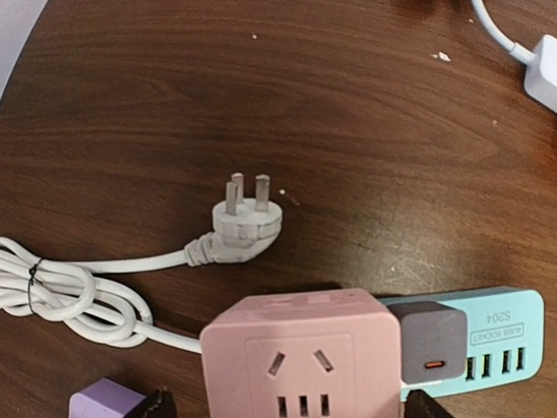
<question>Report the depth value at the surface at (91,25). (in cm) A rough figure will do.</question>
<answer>Measured from the camera, the surface at (91,25) is 23 cm away.</answer>
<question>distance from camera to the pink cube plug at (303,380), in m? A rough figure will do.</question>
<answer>The estimated depth of the pink cube plug at (303,380) from the camera is 0.09 m.</answer>
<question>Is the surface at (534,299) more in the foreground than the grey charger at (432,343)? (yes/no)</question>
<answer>no</answer>
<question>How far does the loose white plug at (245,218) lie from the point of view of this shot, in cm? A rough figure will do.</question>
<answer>Relative to the camera, the loose white plug at (245,218) sits at a depth of 17 cm.</answer>
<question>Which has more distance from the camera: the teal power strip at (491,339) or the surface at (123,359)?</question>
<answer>Between the surface at (123,359) and the teal power strip at (491,339), the more distant from the lens is the surface at (123,359).</answer>
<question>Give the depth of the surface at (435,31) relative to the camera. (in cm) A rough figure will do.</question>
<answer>The z-distance from the camera to the surface at (435,31) is 20 cm.</answer>
